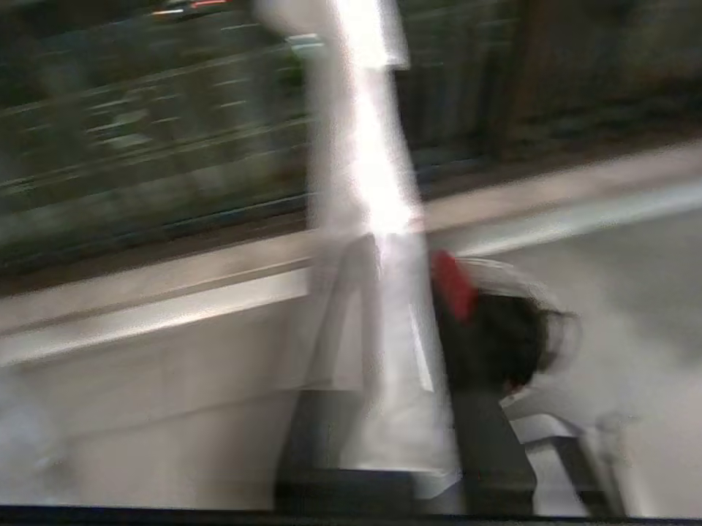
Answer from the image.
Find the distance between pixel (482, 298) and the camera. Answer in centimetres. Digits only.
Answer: 108.3
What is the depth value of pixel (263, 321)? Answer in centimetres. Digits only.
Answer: 145.4
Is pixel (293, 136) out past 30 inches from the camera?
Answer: yep
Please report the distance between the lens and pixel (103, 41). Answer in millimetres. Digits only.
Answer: 821
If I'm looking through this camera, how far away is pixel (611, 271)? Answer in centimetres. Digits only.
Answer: 141.2
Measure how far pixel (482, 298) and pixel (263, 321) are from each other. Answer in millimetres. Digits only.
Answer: 685
